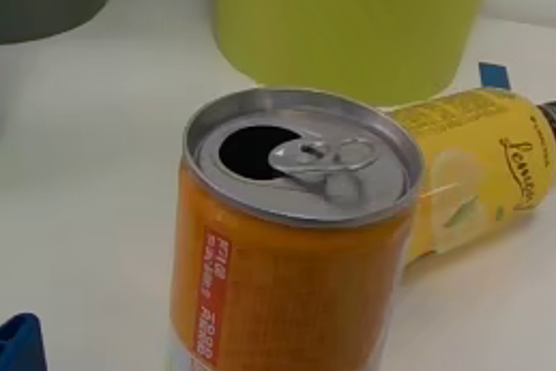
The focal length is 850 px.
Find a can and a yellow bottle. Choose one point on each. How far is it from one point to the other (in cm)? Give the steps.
Can: at (288, 239), depth ≈ 16.1 cm
Yellow bottle: at (481, 161), depth ≈ 34.4 cm
Gap in the image plane ≈ 6.4 cm
Depth gap = 34.4 - 16.1 = 18.3 cm
Total distance = √(gap in the image plane² + depth gap²) = √(6.4² + 18.3²) = 19.4 cm
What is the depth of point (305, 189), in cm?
17.2
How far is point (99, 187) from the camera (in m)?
0.376
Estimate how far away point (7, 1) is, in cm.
46.7
